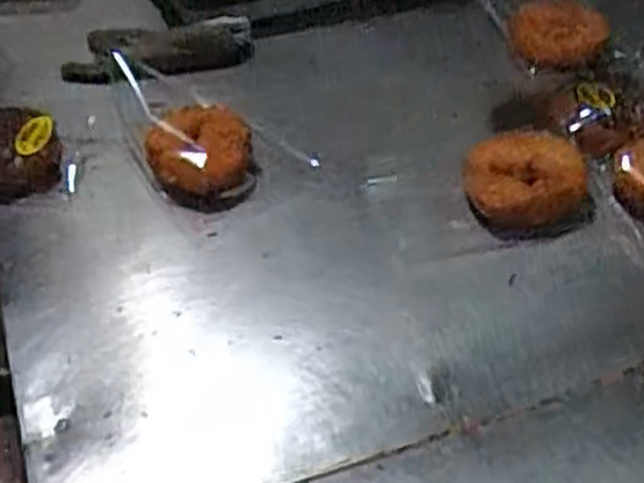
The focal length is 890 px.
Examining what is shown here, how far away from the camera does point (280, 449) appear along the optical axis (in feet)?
1.883

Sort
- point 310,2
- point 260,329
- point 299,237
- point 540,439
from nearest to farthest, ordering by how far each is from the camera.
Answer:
1. point 540,439
2. point 260,329
3. point 299,237
4. point 310,2

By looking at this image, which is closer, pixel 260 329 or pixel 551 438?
pixel 551 438

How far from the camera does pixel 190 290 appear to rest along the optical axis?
0.680 meters

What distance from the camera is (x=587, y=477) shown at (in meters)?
0.554

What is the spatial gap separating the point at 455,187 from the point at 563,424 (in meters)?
0.231

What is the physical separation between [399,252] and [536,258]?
10.7cm

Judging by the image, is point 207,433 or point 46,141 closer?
point 207,433

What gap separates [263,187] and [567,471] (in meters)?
0.358

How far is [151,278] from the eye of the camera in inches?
27.38

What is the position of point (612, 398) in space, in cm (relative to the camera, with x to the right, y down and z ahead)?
(19.9, 10.8, 60.2)

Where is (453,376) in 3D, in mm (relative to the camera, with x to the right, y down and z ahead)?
(91, 94, 614)

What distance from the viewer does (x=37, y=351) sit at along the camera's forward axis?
646 millimetres

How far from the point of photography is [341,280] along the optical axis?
26.98 inches

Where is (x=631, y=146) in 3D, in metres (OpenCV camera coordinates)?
(0.258, -0.079, 0.733)

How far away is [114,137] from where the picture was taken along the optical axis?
2.726 feet

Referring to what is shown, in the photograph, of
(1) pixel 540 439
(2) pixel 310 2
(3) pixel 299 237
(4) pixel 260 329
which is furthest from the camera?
(2) pixel 310 2

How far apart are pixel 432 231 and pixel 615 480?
0.822 feet

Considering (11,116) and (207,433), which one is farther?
(11,116)

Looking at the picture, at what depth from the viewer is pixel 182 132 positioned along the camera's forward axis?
30.67 inches

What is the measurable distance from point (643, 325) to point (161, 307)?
356mm

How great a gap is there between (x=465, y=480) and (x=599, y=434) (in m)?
0.101

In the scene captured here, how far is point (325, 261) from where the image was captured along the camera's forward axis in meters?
0.702
